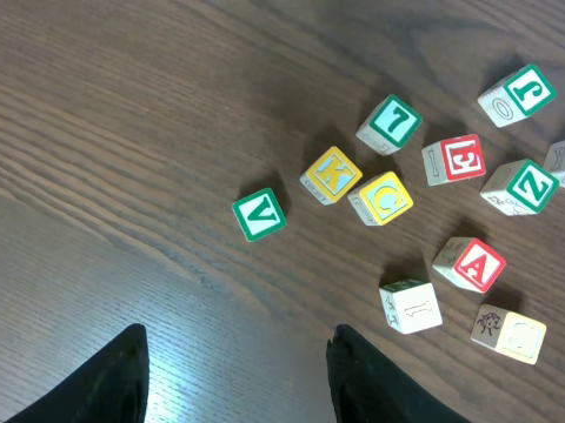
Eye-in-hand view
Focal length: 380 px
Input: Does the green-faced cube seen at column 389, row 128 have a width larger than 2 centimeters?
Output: yep
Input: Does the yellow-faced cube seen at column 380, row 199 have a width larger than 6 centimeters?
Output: nope
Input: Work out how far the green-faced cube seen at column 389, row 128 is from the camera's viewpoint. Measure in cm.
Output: 27.2
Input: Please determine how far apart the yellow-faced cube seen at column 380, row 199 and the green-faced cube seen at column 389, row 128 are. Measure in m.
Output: 0.051
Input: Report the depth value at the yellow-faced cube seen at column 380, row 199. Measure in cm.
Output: 27.1
